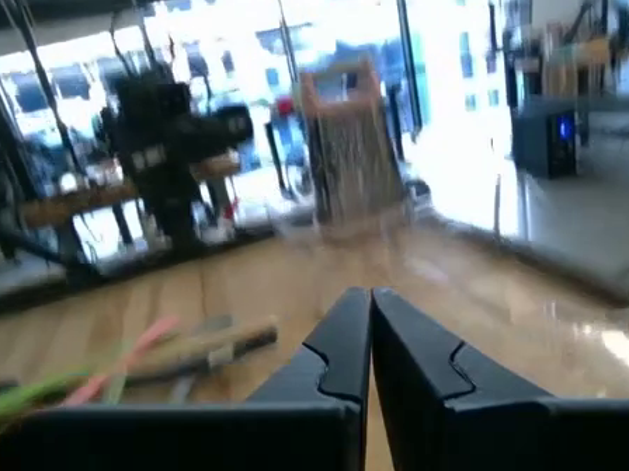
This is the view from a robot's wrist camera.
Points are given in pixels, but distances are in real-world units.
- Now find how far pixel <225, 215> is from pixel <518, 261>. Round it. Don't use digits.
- fifty-two centimetres
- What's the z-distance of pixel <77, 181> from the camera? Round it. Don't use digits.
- one hundred ninety-two centimetres
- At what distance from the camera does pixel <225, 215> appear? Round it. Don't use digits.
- eighty-four centimetres
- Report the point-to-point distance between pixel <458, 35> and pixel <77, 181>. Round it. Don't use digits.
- three hundred thirty-one centimetres
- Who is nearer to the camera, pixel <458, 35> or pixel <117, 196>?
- pixel <117, 196>
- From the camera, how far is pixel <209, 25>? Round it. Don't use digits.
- three hundred ninety-one centimetres
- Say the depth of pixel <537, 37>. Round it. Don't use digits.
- three hundred fifty-three centimetres
